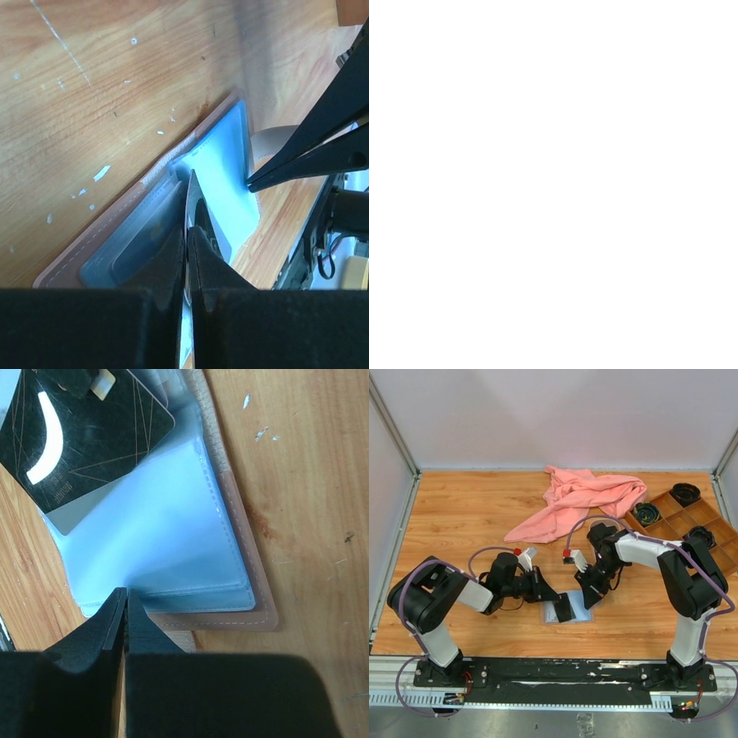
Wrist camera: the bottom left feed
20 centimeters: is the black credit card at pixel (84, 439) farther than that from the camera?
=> Nope
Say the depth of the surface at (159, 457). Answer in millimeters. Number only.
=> 116
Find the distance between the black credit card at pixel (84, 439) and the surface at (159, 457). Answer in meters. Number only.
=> 0.029
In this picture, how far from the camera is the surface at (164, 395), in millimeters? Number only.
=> 109
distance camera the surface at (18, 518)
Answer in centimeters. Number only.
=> 18.1
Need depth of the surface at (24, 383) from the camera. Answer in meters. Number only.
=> 0.114
